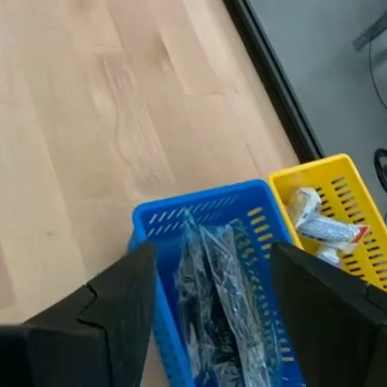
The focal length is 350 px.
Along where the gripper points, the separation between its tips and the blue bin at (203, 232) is 103 millimeters.
